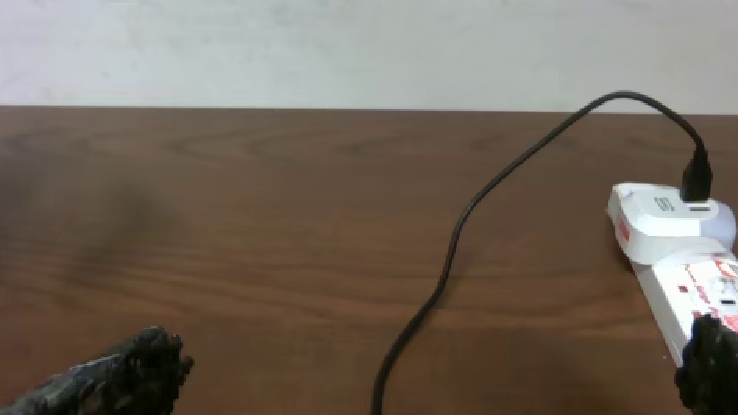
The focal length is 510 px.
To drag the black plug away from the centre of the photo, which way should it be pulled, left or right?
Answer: right
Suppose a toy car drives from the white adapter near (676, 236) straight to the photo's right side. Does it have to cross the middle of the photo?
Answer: no
